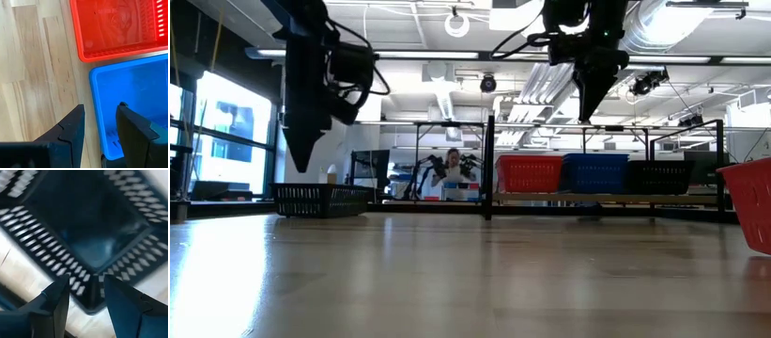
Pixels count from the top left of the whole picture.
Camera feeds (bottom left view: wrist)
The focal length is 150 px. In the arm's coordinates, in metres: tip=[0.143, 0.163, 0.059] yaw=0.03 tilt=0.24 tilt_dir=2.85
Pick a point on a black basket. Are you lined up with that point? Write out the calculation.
Black basket: at (89, 222)
Spot straight below the gripper: (98, 255)
Offset right in the picture ≈ -0.012 m
Offset up in the picture ≈ 0.038 m
Picture right, in the arm's axes = (cos(yaw), sin(yaw)) = (cos(0.03), sin(0.03)) = (1.000, 0.030)
Picture up, in the arm's axes = (-sin(yaw), cos(yaw)) = (-0.030, 1.000)
Move = offset right × picture right + offset up × picture up = -0.012 × (1.000, 0.030) + 0.038 × (-0.030, 1.000) = (-0.013, 0.038) m
Goal = tip + move = (0.143, 0.163) + (-0.013, 0.038) = (0.130, 0.201) m
Distance to move = √((-0.013)² + 0.038²) = 0.040 m
Lined up (within 0.02 m)? 0.040 ≥ 0.02, so no
